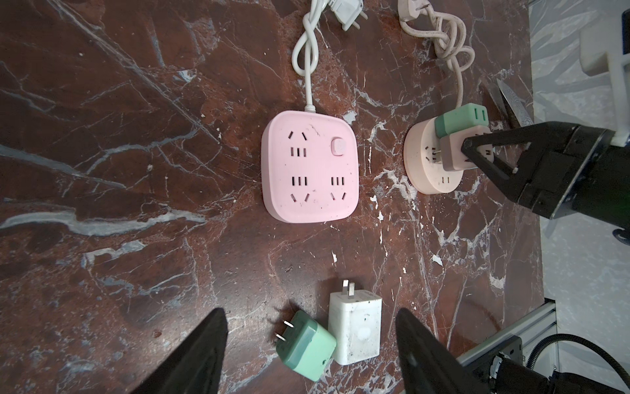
### Quick one: the pink square power strip relative to the gripper fingertips, in mm, axes x right, y down, z forward?
(-3, -84, 114)

### The white adapter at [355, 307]'s position minus the fingertip position, in camera axes x right, y down, z forward, units of mm: what is it?
(44, 55, 133)

### What would the camera-frame (x right, y down, z forward) coordinates of the green plug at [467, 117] be, in mm, if you shifted the origin to the gripper's fingertips?
(184, -139, 170)

